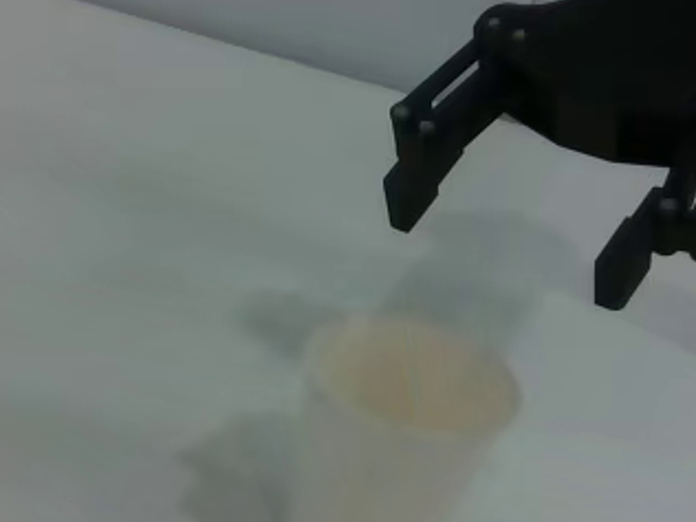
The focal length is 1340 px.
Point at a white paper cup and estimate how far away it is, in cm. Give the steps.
Pixel: (408, 401)
Endpoints: (302, 423), (460, 501)
Size in the image = √((460 − 302)² + (501 − 423)²) = 176 px
Actual size ≈ 5.6 cm
Distance from the camera = focal length × actual size / size in the image = 1340 × 5.6 / 176 = 42.6 cm
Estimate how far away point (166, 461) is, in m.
0.508
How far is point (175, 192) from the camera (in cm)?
71.1
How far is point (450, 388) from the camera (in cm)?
45.4
